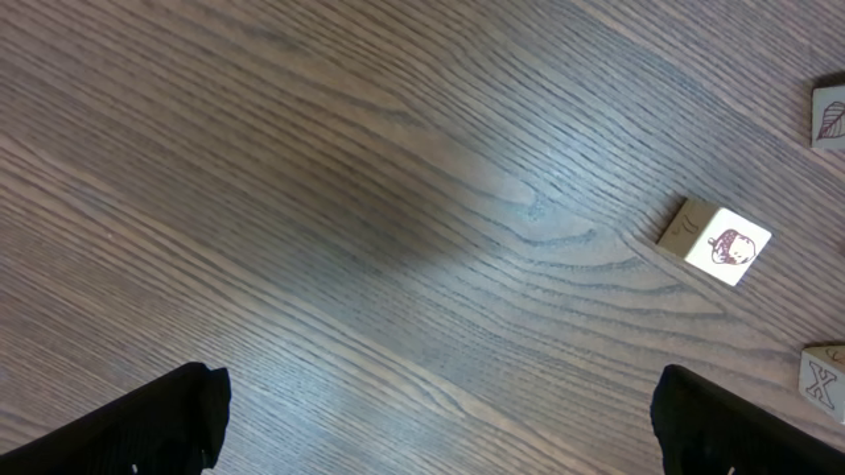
Question: In gripper coordinates, how is the cream picture cube @ 825,103 offset from the fingertips (centimetres)?
Answer: right by 19.9, then up by 3.9, then forward by 14.8

Question: The gripper must shift which way to line up with the face drawing @ 734,251, left or right?
Answer: right

Question: Tell me how much farther the gripper must advance to line up with the face drawing @ 734,251. (in centimetres)
Answer: 11.2

